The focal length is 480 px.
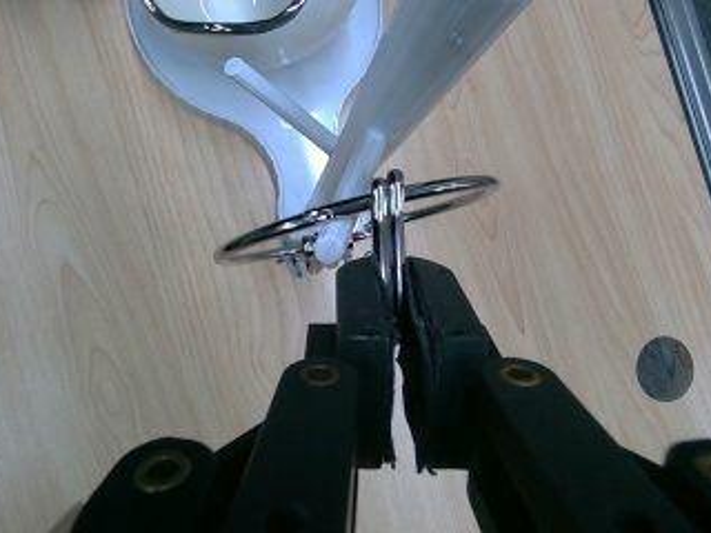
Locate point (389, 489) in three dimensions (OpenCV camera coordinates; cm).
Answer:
(2.3, 15.1, 32.6)

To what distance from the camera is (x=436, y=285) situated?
0.310 ft

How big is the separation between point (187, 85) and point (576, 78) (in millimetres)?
281

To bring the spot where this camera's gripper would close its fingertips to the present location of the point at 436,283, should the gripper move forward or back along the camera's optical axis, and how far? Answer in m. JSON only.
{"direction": "back", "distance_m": 0.017}

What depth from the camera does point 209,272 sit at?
0.31 m

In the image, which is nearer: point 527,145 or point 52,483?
point 52,483

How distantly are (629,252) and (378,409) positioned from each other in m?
0.35

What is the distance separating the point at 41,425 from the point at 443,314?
0.998 ft

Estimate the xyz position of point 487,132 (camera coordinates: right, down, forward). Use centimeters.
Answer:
(9.6, -9.7, 35.0)

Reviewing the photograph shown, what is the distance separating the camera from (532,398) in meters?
0.07

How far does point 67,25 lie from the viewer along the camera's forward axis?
30.3 centimetres

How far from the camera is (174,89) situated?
30.4cm

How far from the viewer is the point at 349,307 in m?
0.09

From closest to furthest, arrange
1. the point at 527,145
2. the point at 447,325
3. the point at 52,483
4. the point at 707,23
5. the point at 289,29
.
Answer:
the point at 447,325 → the point at 289,29 → the point at 52,483 → the point at 527,145 → the point at 707,23

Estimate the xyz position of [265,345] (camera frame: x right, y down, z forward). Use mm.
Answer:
(-59, 52, 315)

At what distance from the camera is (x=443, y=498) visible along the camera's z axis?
333mm

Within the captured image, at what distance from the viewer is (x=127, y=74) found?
0.31 m

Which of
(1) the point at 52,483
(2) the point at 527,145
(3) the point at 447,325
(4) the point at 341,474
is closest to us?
(4) the point at 341,474

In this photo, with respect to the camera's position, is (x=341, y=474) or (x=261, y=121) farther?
(x=261, y=121)

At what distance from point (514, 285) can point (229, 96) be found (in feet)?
0.77

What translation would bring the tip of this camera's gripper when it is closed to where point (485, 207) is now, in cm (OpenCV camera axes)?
(8.6, -4.9, 23.5)

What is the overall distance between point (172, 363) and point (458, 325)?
26.6 cm

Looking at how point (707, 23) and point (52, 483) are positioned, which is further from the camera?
point (707, 23)

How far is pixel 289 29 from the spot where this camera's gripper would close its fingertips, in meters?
0.20

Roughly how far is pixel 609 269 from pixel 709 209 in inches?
3.98

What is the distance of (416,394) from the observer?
0.09 meters

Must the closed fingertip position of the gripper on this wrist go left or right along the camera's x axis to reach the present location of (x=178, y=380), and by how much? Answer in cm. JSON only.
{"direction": "left", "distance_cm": 11.9}
